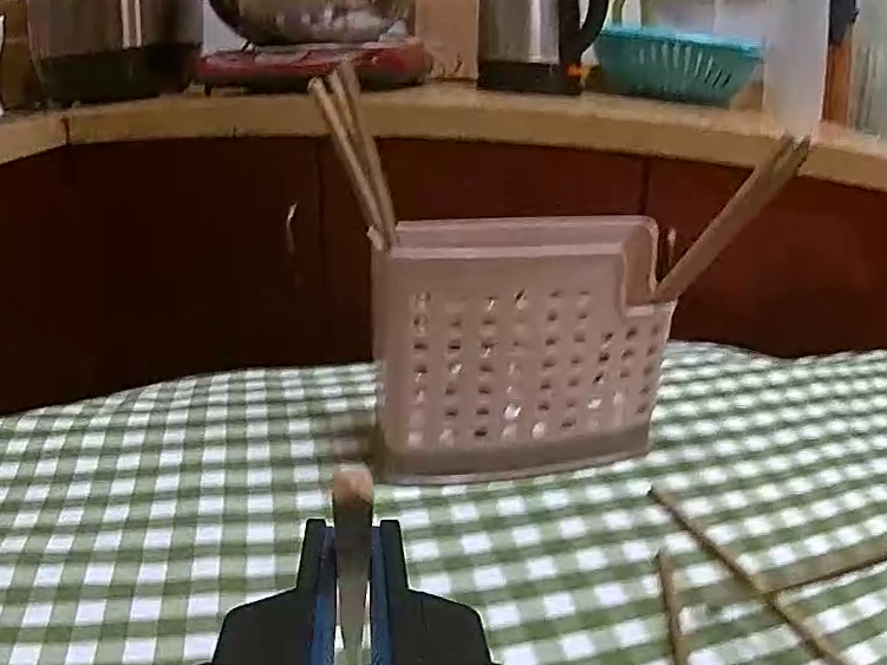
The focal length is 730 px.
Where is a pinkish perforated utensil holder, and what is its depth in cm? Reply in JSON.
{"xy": [520, 340], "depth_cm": 39.8}
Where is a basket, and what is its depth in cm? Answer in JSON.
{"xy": [645, 63], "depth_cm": 92.5}
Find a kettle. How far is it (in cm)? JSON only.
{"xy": [533, 20], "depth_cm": 86.1}
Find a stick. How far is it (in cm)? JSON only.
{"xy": [809, 633], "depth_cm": 29.3}
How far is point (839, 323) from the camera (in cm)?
72.1
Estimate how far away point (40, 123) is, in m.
0.82
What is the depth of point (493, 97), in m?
0.83
